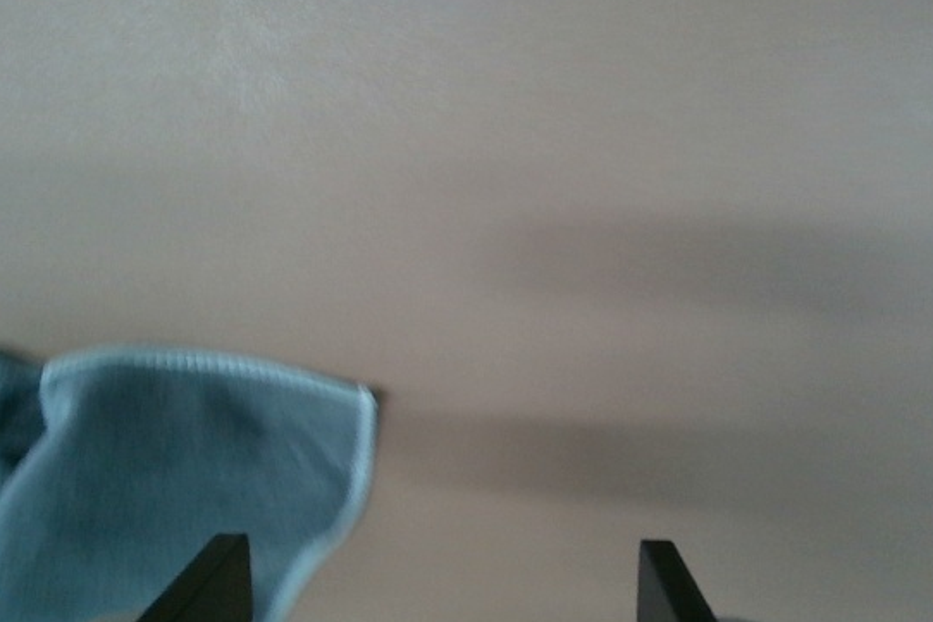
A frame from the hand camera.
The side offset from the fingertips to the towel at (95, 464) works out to 14.0 cm to the left.
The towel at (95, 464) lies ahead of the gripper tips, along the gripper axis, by 8.8 cm.
